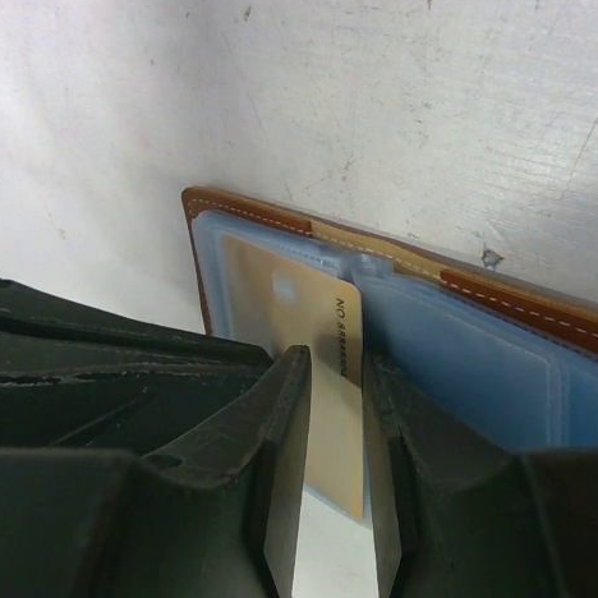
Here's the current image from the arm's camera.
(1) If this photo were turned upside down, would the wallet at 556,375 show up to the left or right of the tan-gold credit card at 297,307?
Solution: Left.
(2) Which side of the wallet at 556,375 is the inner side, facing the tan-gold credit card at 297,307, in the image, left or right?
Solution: Left.
